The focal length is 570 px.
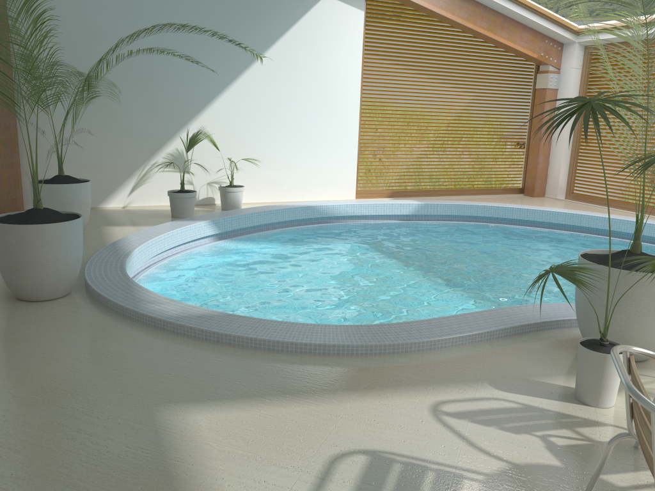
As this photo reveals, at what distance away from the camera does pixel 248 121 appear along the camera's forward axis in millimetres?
9308

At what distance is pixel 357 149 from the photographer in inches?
403

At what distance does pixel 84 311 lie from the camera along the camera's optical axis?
431 cm

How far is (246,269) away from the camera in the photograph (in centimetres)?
658

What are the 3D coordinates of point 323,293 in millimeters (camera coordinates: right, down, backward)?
(-36, 493, -5788)

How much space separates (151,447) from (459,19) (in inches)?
376

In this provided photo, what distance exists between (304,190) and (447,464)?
304 inches

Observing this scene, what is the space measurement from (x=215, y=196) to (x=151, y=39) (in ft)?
8.39

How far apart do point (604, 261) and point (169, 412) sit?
2869 mm

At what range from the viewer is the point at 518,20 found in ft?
34.8

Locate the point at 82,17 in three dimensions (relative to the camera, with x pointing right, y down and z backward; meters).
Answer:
(-3.46, -3.22, -8.02)

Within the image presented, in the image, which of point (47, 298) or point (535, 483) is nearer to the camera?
point (535, 483)

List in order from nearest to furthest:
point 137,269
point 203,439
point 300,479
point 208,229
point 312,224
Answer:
point 300,479
point 203,439
point 137,269
point 208,229
point 312,224

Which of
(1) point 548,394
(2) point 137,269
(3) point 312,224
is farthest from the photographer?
(3) point 312,224

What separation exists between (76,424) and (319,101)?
7.79 meters

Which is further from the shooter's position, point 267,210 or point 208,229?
point 267,210

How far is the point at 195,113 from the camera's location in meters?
8.93

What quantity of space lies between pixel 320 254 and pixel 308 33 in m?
4.14

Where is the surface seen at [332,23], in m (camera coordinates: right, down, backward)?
(0.08, -3.73, -9.52)

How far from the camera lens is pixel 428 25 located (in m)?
10.8

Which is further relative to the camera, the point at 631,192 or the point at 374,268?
the point at 631,192

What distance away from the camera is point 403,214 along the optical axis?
9.89 metres

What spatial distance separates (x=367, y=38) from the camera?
33.9 ft
